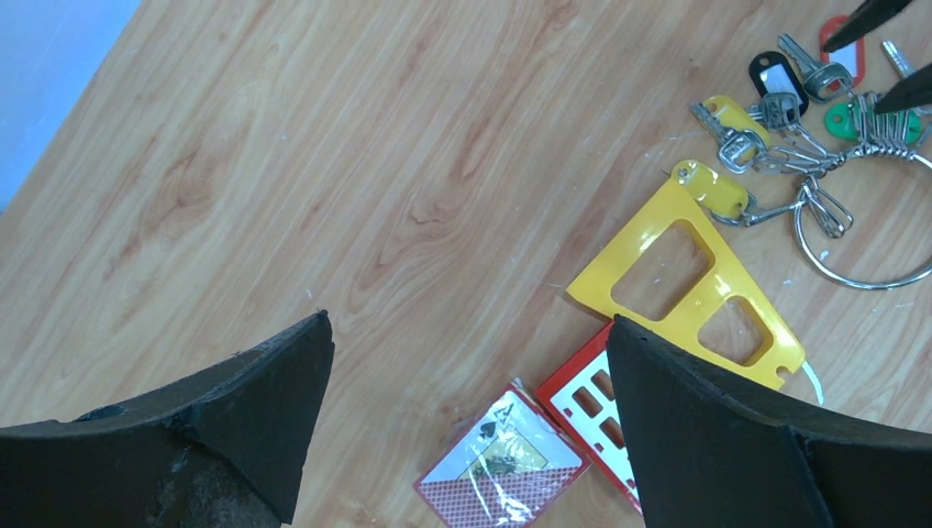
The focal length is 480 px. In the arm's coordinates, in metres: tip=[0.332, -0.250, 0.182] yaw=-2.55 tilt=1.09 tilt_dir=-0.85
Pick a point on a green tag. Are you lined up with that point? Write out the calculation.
Green tag: pixel (840, 125)
Spot straight below the gripper: (533, 342)
Gap right in the image: about 0.189 m
Gap up in the image: about 0.129 m
Image right, in the arm's axes = (cos(yaw), sin(yaw)) = (cos(-2.55), sin(-2.55)) = (-0.830, -0.558)
Image up, in the arm's axes = (-sin(yaw), cos(yaw)) = (0.558, -0.830)
Move = gap right * image right + gap up * image up = 0.189 * (-0.830, -0.558) + 0.129 * (0.558, -0.830) = (-0.085, -0.213) m
New position = tip + move = (0.332, -0.250) + (-0.085, -0.213) = (0.247, -0.463) m
Distance to move = sqrt((-0.085)^2 + (-0.213)^2) = 0.229 m
Lined up (within 0.02 m)? 0.229 >= 0.02, so no
